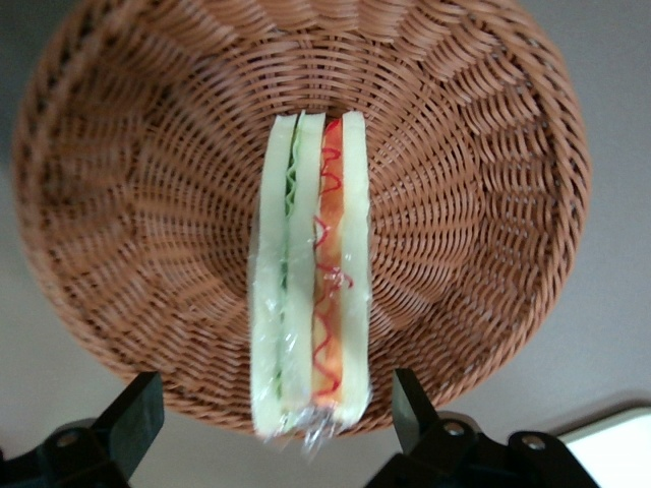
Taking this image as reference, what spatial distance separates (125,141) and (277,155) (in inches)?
3.47

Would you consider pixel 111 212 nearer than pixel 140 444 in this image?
No

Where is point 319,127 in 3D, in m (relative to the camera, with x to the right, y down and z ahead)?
(-0.004, -0.061, 0.198)

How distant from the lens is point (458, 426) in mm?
107

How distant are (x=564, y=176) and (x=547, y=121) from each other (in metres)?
0.029

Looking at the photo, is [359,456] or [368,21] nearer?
[368,21]

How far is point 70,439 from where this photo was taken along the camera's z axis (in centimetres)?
10.2

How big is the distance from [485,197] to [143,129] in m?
0.203

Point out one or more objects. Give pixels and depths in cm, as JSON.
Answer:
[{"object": "wrapped triangular white-bread sandwich", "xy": [310, 276], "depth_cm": 17.7}, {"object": "round reddish-brown wicker basket", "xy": [479, 153], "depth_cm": 22.9}]

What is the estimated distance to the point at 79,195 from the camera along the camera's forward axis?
20.8 cm

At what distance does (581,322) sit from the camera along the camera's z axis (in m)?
0.318

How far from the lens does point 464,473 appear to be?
0.302ft

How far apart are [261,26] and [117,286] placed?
17.0 cm

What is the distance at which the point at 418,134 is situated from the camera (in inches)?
8.64

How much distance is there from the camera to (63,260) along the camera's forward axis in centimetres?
21.2

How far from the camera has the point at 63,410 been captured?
33.2cm

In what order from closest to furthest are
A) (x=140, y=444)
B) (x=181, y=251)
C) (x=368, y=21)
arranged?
(x=140, y=444) < (x=368, y=21) < (x=181, y=251)

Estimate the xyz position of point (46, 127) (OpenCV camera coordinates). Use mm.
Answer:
(-126, -54, 175)
